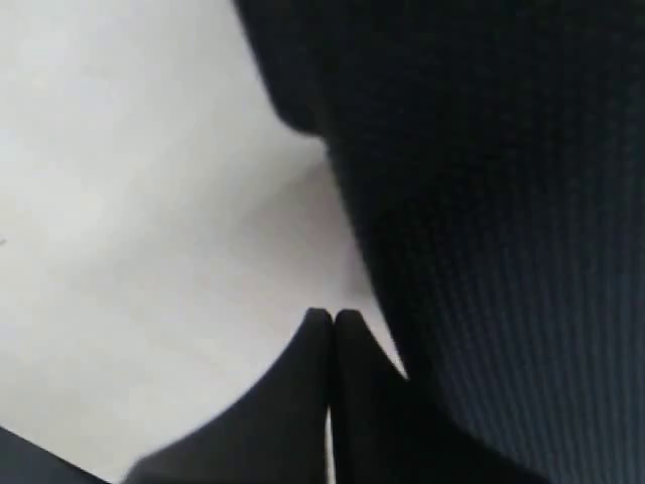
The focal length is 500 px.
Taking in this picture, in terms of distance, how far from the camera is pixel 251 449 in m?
0.060

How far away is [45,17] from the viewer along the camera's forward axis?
0.325ft

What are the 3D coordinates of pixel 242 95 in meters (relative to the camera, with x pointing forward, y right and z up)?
(0.107, -0.017, 0.027)

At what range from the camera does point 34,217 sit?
13.0 centimetres

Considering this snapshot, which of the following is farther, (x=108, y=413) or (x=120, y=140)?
(x=108, y=413)

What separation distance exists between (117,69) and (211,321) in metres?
0.077

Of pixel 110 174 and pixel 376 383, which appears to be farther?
pixel 110 174

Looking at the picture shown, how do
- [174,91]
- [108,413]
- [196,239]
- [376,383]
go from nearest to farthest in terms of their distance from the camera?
[376,383] → [174,91] → [196,239] → [108,413]

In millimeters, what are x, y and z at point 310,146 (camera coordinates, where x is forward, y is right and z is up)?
(113, -2, 17)

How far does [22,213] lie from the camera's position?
5.09 inches

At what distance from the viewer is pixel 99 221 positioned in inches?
5.09

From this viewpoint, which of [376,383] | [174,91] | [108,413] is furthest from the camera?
[108,413]

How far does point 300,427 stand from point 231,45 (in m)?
0.073

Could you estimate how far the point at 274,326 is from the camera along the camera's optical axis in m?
0.150

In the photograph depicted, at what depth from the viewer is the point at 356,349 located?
0.095 meters

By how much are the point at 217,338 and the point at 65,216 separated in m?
0.057

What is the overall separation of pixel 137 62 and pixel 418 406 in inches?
3.39

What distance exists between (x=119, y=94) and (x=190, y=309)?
0.217 feet

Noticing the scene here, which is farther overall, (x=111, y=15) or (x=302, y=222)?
(x=302, y=222)

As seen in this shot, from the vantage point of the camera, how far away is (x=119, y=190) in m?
0.123

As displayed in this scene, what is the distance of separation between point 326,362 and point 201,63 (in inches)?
2.57

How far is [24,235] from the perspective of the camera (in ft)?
0.439

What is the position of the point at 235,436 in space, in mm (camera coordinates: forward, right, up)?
(63, -11, -27)
